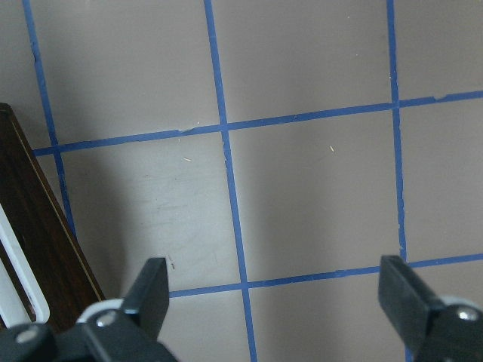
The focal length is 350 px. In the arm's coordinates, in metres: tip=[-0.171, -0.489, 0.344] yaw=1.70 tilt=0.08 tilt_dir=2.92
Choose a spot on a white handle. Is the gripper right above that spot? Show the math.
White handle: pixel (10, 312)
Going straight down, the gripper lands at: (255, 174)
Gap right in the picture ≈ -0.238 m
Gap up in the picture ≈ -0.108 m
Picture right, in the arm's axes = (cos(yaw), sin(yaw)) = (cos(1.70), sin(1.70)) = (-0.129, 0.992)
Picture up, in the arm's axes = (-sin(yaw), cos(yaw)) = (-0.992, -0.129)
Move = gap right × picture right + gap up × picture up = -0.238 × (-0.129, 0.992) + (-0.108) × (-0.992, -0.129) = (0.138, -0.222) m
Target = tip + move = (-0.171, -0.489) + (0.138, -0.222) = (-0.033, -0.711) m
Distance to move = √(0.138² + (-0.222)²) = 0.261 m
Lined up (within 0.02 m)? 0.261 ≥ 0.02, so no
